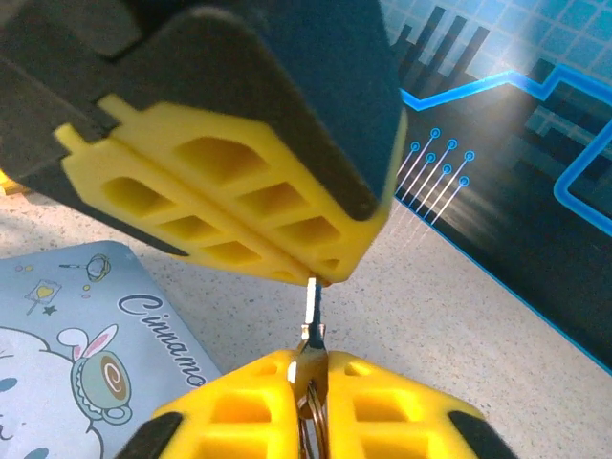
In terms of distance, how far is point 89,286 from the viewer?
0.676 ft

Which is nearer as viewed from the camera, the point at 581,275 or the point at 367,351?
the point at 367,351

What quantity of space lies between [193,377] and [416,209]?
1.942 feet

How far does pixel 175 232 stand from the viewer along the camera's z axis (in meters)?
0.071

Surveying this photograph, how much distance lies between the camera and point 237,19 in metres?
0.033

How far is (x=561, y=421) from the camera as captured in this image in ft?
1.289

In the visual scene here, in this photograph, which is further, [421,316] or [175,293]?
[421,316]

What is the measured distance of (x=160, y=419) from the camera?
62 millimetres

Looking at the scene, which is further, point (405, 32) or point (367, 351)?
point (405, 32)

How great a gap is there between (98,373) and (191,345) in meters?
0.046

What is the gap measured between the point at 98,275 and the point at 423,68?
0.633 m

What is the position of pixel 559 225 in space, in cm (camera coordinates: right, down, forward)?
(38.0, -1.2, 55.8)

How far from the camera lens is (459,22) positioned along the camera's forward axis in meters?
0.605

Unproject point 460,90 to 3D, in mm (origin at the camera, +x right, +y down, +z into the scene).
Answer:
(256, -239, 622)

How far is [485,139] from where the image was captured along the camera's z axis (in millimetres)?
608

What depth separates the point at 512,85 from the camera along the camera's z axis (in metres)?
0.570

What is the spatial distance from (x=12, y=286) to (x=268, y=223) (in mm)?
192

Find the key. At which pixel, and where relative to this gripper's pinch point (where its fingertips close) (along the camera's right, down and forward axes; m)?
(313, 306), offset (0.000, -0.018, -0.007)
